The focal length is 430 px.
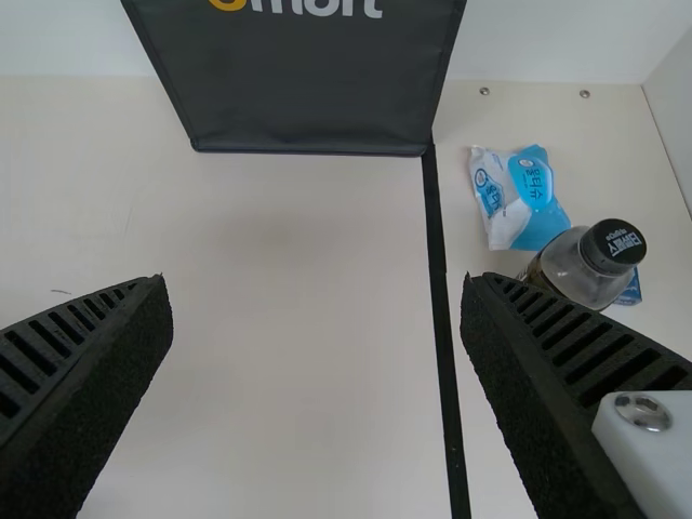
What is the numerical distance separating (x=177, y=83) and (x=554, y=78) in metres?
0.494

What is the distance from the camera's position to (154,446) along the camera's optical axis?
0.392 metres

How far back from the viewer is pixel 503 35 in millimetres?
530

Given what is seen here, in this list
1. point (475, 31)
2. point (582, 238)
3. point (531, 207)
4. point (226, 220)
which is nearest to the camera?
point (582, 238)

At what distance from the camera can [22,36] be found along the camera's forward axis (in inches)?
20.88

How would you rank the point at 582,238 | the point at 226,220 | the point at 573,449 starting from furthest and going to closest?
the point at 226,220
the point at 582,238
the point at 573,449

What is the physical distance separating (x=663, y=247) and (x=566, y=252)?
0.252 metres

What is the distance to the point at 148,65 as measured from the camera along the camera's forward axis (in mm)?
568

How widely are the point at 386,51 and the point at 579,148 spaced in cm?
30.6

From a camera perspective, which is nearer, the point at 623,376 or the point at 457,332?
the point at 623,376

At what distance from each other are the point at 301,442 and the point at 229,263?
0.664 ft

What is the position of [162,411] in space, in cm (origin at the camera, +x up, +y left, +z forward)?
(-14.6, 17.7, 40.5)

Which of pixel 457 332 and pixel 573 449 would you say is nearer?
pixel 573 449

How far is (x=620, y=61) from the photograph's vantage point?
1.836ft

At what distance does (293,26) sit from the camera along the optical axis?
0.376m

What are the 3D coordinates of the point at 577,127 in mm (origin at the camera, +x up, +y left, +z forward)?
(176, -308, 561)

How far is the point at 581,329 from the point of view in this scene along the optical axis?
0.083 m

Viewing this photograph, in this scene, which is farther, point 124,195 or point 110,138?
point 110,138

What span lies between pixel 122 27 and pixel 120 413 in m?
0.583

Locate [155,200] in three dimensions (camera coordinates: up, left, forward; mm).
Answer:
(70, 228, 502)

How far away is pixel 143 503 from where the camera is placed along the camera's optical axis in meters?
0.372

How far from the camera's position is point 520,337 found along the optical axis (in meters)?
0.085
